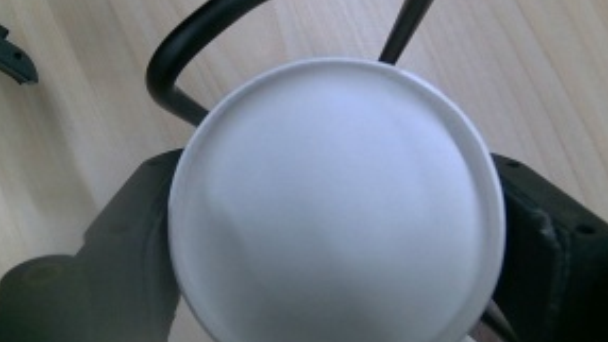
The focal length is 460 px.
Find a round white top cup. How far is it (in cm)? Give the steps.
Pixel: (339, 226)
Edges: (171, 225), (502, 225)
Size in the image = 502 - 171 = 331 px
Actual size ≈ 5.5 cm
Depth = focal length · actual size / size in the image = 460 · 5.5 / 331 = 7.6 cm
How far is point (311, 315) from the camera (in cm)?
7.5
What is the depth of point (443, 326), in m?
0.074
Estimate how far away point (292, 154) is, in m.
0.079
